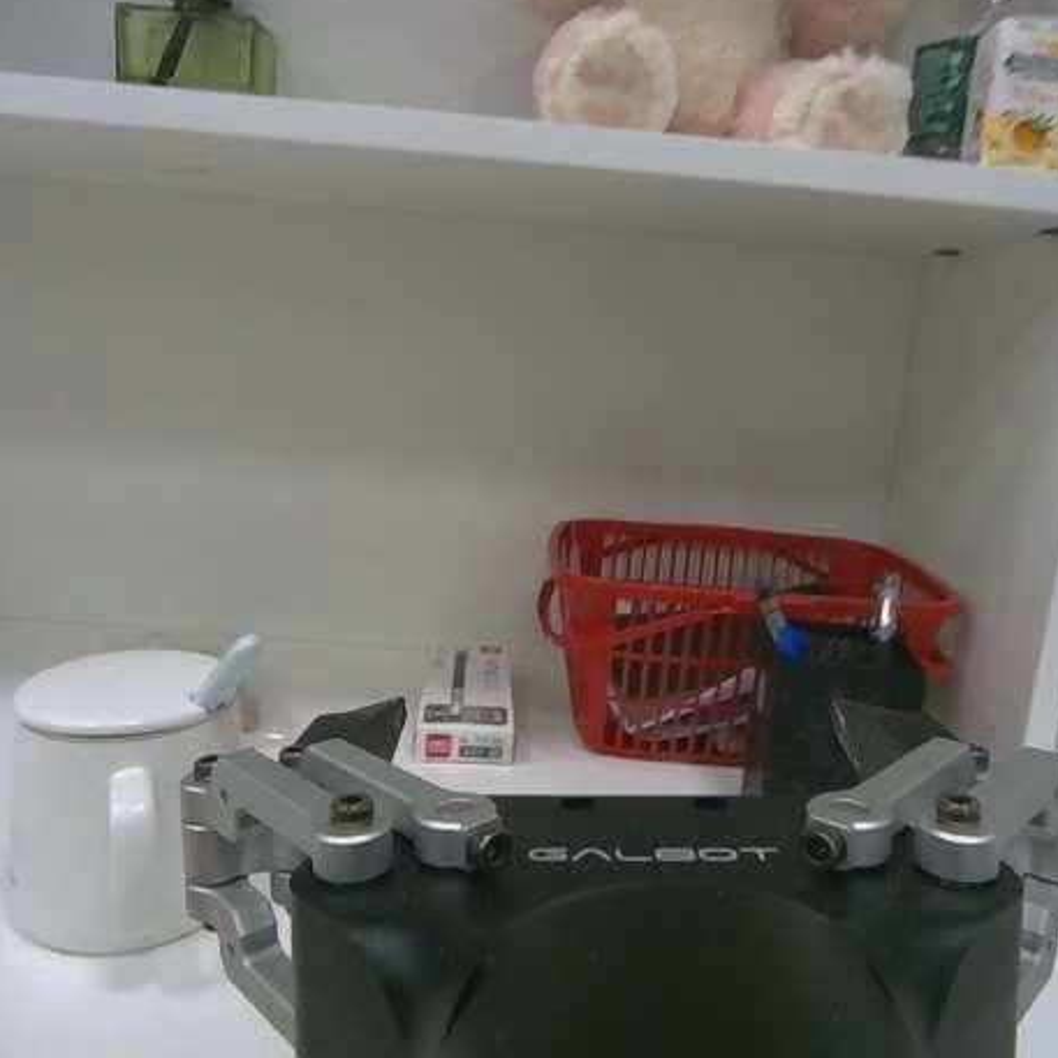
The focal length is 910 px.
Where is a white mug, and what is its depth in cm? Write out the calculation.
Location: (112, 728)
Edge pixels: (112, 952), (131, 654)
Span in the image = sqrt((131 - 112)^2 + (952 - 654)^2) = 299 px
Physical span ≈ 11.8 cm
Distance = focal length * physical span / span in the image = 910 * 11.8 / 299 = 35.9 cm
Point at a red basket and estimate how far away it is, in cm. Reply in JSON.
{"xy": [647, 605], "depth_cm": 52.3}
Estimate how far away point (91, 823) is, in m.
0.34
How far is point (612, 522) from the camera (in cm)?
67.6
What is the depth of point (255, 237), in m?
0.64
